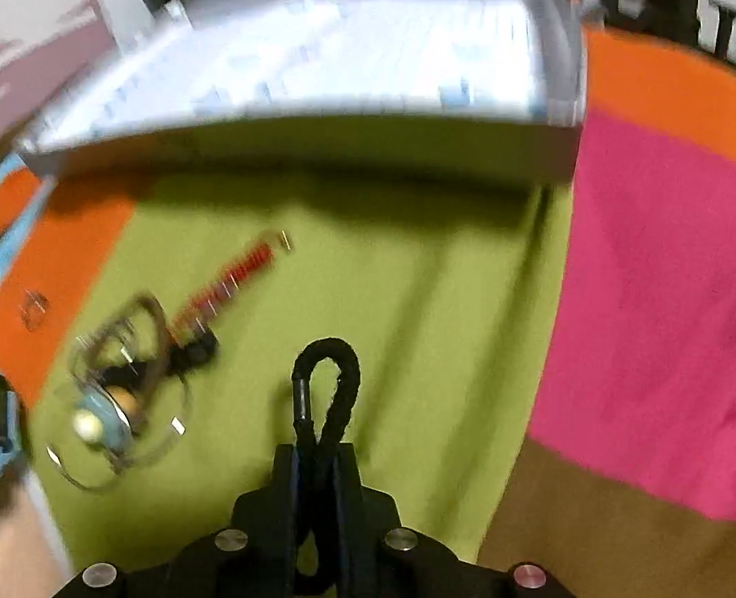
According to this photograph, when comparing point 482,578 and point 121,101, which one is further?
point 121,101

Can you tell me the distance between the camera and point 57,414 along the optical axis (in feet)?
0.458

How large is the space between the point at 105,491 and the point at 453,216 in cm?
16.2

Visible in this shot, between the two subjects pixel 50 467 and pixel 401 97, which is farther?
pixel 401 97

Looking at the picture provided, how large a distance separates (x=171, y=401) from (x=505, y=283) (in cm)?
12.4

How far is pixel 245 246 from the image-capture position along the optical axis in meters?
0.166

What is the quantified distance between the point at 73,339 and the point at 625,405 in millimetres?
236

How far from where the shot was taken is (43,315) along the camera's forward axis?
0.607ft

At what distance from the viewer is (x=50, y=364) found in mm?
158

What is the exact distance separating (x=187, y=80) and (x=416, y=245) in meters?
0.204

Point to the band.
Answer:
(326, 393)

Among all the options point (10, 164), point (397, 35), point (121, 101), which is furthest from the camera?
point (10, 164)

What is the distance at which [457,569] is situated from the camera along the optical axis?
0.207ft

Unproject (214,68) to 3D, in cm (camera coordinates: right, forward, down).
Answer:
(-9.3, 23.7, -15.4)

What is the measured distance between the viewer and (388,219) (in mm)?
158

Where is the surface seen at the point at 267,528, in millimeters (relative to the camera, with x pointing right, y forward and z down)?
(-19, 73, 45)

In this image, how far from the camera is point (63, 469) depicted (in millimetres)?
124

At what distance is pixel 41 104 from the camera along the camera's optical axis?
26.63 inches
